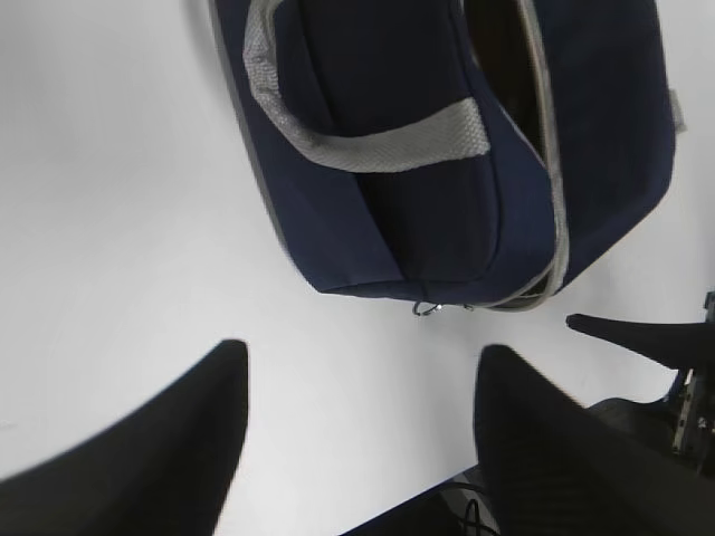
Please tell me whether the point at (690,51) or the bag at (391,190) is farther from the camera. The point at (690,51).
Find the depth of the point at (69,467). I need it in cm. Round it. 7 centimetres.
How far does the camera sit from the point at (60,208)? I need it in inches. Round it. 12 inches.
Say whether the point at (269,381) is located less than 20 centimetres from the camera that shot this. No.
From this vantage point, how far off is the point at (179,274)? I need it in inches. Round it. 13 inches.
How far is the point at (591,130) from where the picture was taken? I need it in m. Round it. 0.23 metres.
